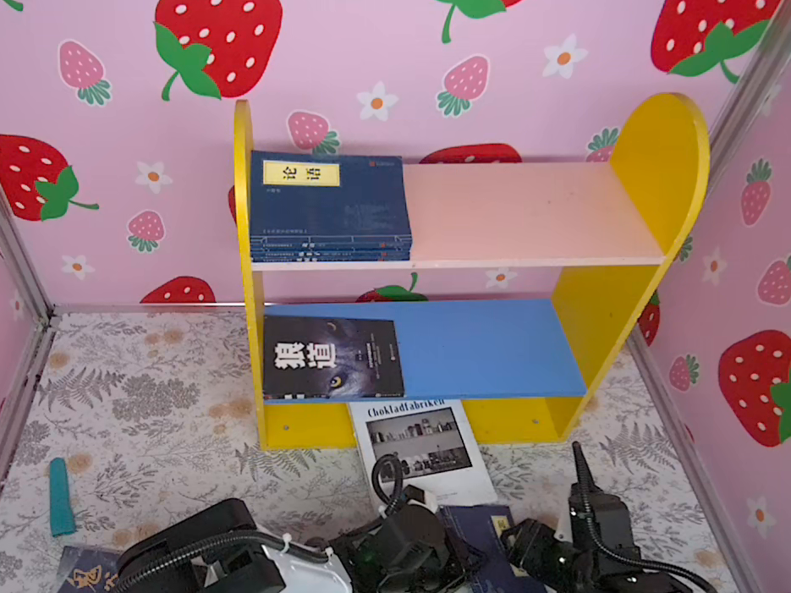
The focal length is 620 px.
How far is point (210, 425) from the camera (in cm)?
106.8
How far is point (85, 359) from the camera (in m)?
1.165
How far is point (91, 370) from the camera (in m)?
1.141
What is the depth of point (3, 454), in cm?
107.0
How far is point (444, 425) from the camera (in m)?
1.007
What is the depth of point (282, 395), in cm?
91.9
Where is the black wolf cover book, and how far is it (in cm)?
(307, 357), 95.4 cm
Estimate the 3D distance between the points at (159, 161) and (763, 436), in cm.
104.1
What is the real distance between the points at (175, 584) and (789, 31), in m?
1.062
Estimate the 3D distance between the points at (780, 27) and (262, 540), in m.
0.985
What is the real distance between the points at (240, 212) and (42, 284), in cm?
71.8
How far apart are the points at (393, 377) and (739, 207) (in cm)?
61.2
